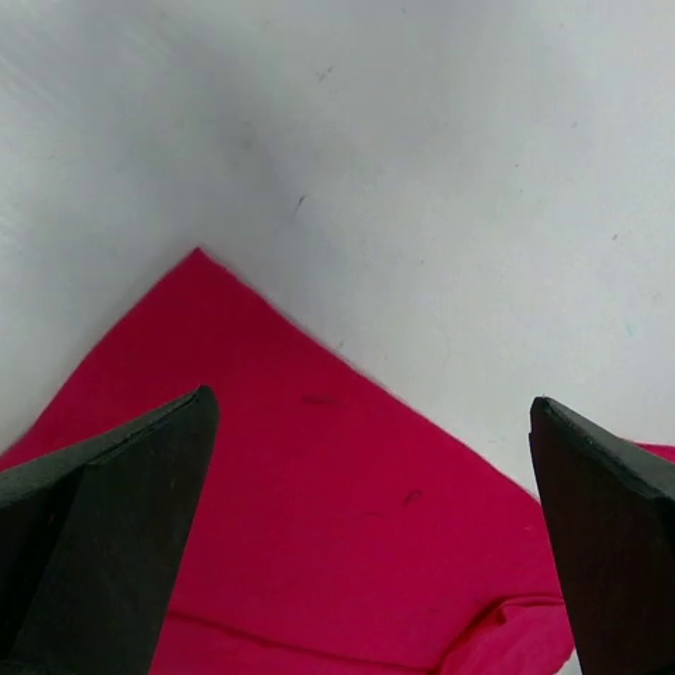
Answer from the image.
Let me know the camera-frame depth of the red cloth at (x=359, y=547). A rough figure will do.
0.40 m
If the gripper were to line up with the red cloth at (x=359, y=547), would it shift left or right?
left
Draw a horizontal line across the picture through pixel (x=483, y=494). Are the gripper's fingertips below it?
no
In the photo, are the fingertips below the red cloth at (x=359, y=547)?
no
